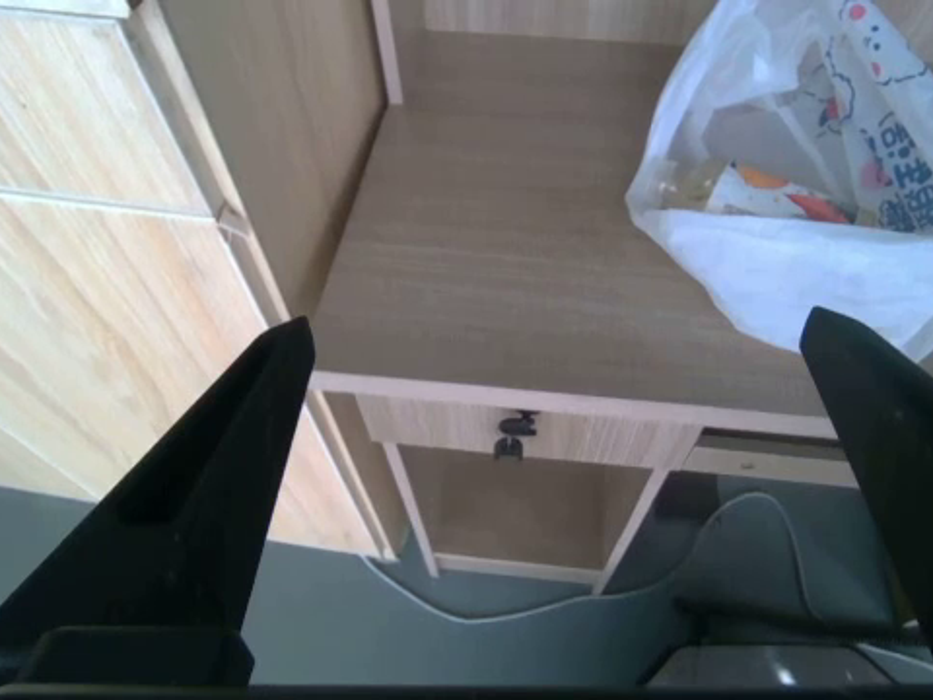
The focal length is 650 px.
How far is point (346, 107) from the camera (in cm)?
56.8
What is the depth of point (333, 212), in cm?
57.3
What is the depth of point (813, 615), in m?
1.02
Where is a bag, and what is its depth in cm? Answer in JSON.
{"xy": [803, 96], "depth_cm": 57.3}
